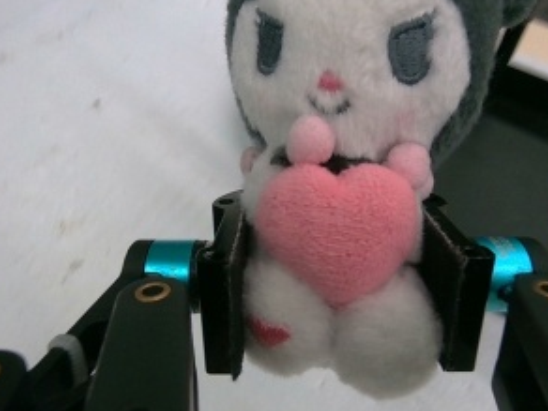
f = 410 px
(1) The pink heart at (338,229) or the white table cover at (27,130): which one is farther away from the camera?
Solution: The white table cover is more distant.
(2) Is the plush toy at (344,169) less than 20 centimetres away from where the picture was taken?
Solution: yes
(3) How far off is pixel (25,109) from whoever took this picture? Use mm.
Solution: Its depth is about 339 millimetres.
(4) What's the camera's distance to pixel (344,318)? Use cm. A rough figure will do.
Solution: Somewhere near 8 centimetres.
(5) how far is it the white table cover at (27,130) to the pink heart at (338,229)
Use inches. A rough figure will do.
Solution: They're about 13 inches apart.
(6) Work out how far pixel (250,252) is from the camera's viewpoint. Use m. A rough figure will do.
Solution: Around 0.09 metres.
